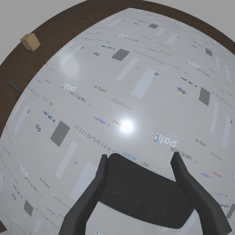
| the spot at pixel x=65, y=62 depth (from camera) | 7.9 inches |
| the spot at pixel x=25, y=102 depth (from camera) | 7.1 inches |
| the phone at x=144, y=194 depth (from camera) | 4.3 inches |
